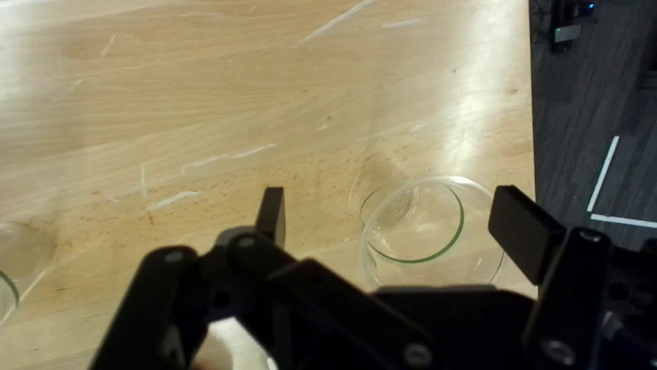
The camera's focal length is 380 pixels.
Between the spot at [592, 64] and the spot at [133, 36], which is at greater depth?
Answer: The spot at [592, 64].
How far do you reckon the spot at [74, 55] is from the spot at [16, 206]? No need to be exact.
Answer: Roughly 12 centimetres.
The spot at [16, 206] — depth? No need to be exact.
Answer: Roughly 28 centimetres.
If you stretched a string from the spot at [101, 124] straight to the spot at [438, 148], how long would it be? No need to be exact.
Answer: Roughly 26 centimetres.
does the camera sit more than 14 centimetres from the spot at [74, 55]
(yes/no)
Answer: Yes.
